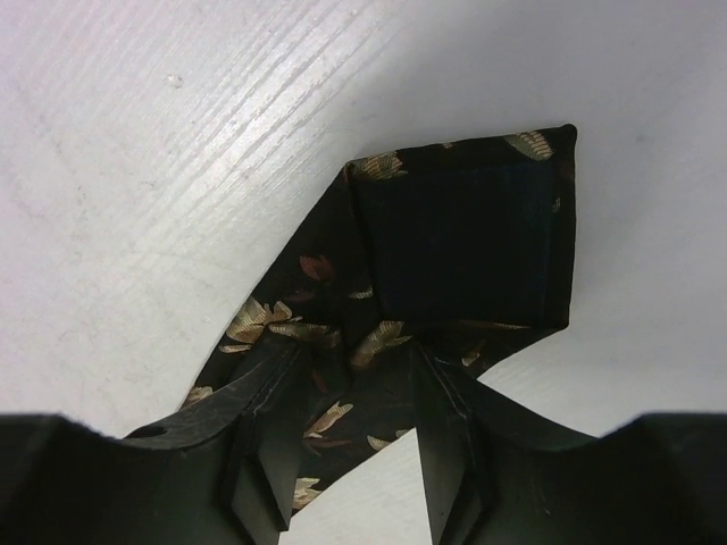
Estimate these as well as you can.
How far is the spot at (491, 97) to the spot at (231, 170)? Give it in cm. 7.2
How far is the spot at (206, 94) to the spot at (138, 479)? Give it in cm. 10.0
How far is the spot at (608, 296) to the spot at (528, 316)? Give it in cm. 2.4
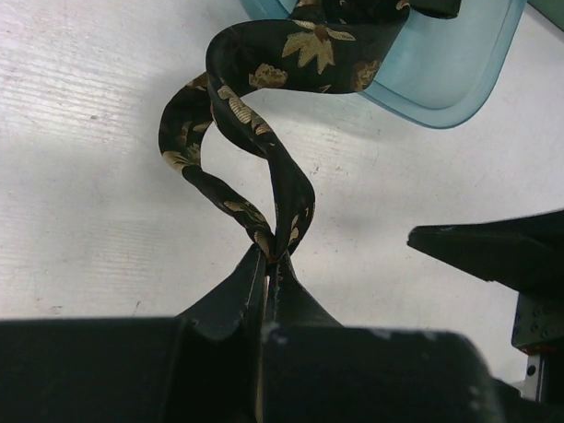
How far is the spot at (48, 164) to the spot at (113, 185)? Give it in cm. 4.0
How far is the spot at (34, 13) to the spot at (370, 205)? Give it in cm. 29.8
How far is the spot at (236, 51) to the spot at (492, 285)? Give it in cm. 49.4
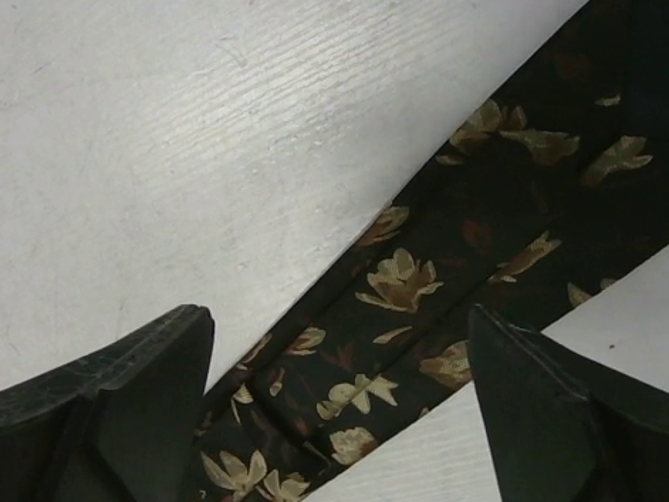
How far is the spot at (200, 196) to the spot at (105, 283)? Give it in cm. 6.4
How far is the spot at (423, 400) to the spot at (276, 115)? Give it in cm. 12.3
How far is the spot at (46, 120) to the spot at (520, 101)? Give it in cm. 18.1
